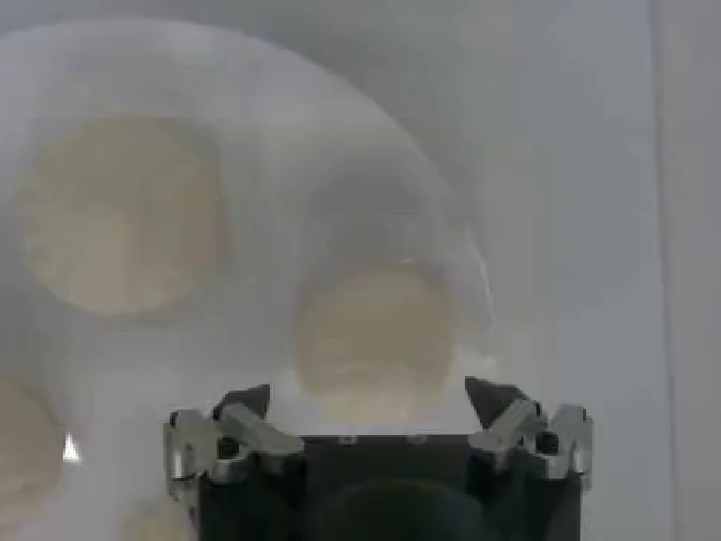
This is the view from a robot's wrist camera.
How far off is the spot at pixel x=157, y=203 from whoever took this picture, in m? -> 0.213 m
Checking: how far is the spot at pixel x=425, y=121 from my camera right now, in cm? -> 26.0 cm
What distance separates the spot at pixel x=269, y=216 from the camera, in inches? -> 9.1 in
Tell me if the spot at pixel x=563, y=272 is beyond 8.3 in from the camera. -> yes
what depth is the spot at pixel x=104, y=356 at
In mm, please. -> 209 mm
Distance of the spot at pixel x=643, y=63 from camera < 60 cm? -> yes
